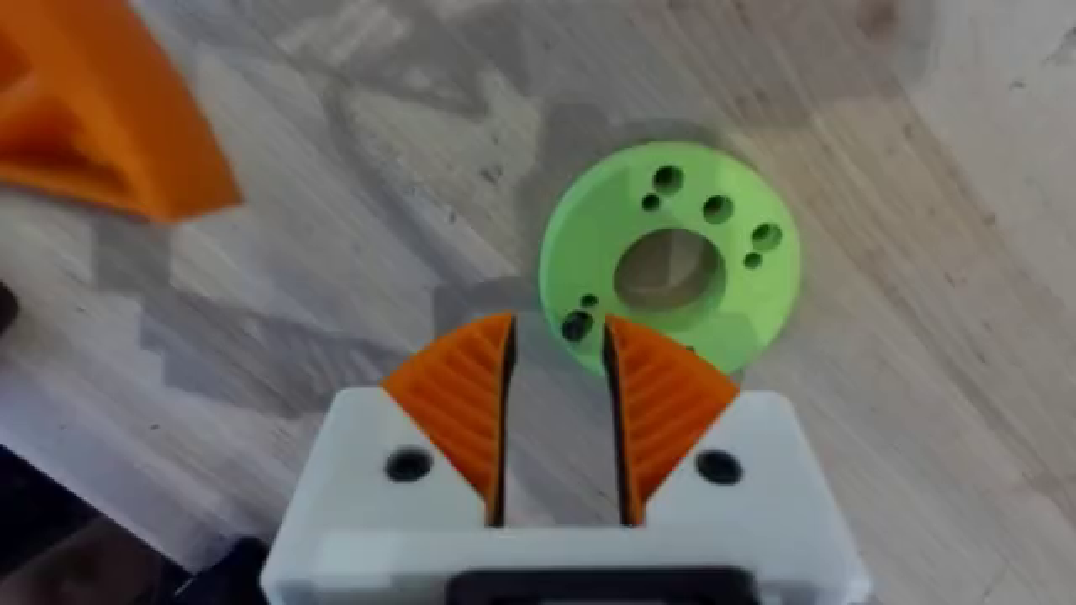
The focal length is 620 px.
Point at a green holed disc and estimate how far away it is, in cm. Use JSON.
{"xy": [663, 185], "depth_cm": 20.3}
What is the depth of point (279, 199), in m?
0.23
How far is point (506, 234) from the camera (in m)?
0.23
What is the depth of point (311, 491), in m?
0.14
